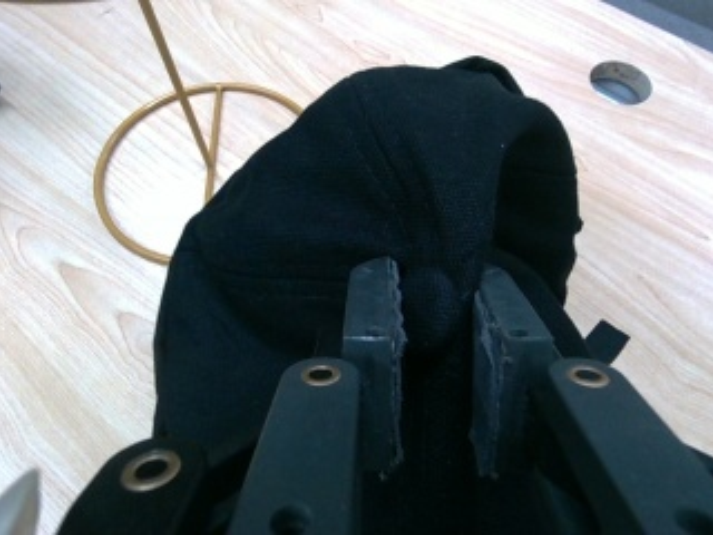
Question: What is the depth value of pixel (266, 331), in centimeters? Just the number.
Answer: 13.5

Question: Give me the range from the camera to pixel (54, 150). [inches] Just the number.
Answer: 13.9

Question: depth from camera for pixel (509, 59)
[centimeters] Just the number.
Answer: 39.1

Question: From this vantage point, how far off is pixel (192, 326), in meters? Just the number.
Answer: 0.148

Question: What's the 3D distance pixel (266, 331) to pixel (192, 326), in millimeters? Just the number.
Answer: 28

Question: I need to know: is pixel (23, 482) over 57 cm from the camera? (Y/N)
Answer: N.

